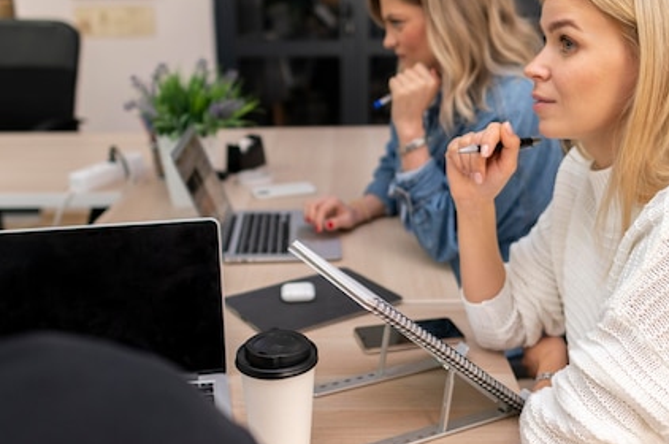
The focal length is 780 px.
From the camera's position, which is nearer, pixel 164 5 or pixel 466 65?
pixel 466 65

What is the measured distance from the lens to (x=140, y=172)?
7.16 feet

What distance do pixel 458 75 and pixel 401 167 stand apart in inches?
9.3

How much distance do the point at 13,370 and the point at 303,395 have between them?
54 centimetres

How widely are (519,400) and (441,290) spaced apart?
46 cm

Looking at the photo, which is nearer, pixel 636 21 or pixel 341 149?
pixel 636 21

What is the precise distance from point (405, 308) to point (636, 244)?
20.3 inches

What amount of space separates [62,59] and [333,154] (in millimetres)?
1289

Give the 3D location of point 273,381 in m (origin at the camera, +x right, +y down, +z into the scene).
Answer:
(-0.07, 0.18, 0.88)

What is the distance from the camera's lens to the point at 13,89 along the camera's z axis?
3.08m

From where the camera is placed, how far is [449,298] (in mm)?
1436

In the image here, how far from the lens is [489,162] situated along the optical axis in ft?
4.20

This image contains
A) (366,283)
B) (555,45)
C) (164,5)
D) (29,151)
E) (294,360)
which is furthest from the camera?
(164,5)

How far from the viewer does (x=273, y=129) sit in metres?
2.78

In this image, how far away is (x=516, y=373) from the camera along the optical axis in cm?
139

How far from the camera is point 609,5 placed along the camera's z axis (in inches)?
39.2

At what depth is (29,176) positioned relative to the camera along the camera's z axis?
2.21 m

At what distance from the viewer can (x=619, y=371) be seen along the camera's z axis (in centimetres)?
86

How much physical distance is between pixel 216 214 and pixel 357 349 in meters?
0.63

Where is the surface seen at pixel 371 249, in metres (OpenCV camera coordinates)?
(0.08, 0.06, 1.68)

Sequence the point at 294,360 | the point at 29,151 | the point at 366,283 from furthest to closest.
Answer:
the point at 29,151 → the point at 366,283 → the point at 294,360

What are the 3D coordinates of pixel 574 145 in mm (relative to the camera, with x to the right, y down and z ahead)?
(392, -125, 1274)

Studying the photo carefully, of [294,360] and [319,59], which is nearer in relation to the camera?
[294,360]
